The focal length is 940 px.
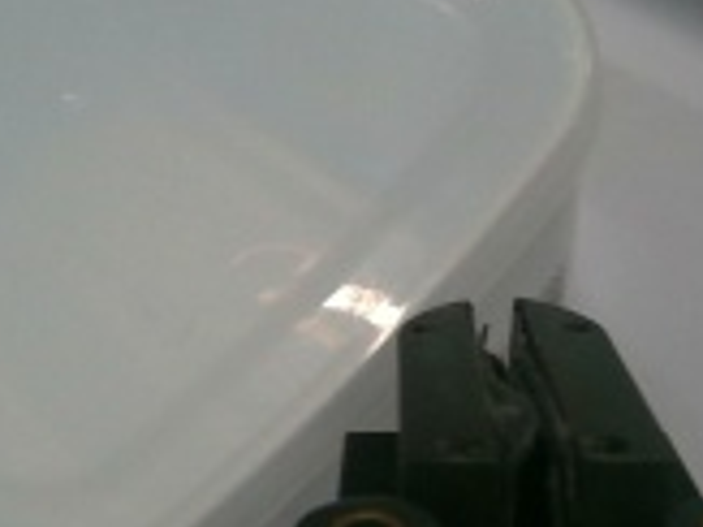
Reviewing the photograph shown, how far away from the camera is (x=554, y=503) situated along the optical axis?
78 mm

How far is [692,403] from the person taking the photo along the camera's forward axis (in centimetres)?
15.7

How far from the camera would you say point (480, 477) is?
3.02 inches

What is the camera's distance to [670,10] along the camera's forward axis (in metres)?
0.207

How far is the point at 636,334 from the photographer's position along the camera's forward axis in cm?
16.7

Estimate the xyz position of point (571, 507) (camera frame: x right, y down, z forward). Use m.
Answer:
(0.018, 0.020, 0.075)

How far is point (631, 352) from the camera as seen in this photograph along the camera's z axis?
0.542ft

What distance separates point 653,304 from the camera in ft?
0.555

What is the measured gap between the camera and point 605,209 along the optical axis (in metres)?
0.183

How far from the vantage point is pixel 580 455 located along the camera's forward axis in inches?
2.97
